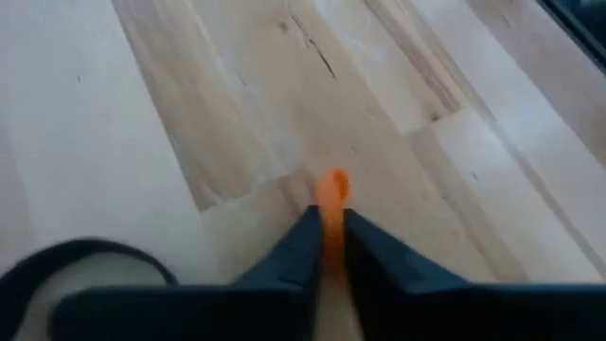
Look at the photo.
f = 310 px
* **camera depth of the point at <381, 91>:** 11.7 centimeters
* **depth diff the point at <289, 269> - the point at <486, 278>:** -3.6 centimeters
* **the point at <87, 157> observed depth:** 8.5 centimeters
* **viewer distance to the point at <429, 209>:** 10.4 centimeters
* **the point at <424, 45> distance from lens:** 13.0 centimeters
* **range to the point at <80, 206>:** 8.0 centimeters
